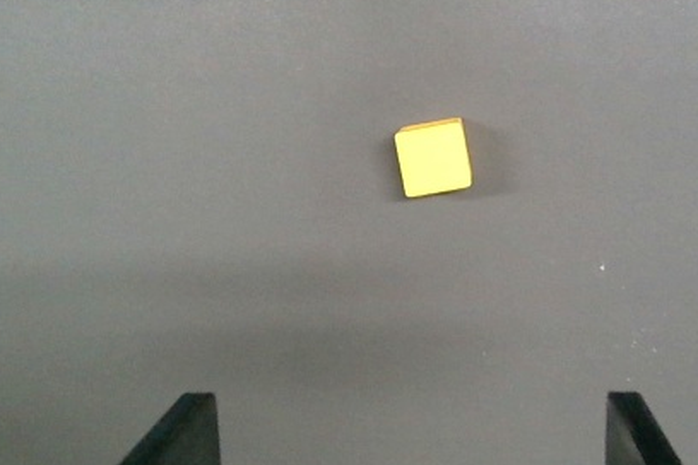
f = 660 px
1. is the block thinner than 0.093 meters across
yes
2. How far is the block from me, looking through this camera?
The depth is 0.495 meters.
